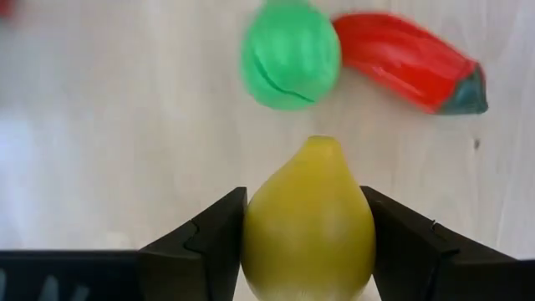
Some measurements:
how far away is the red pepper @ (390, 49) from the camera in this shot Its depth is about 12.6 centimeters.
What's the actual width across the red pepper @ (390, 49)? Roughly 3.1 centimeters.
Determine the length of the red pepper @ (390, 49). 8.4 centimeters or so.
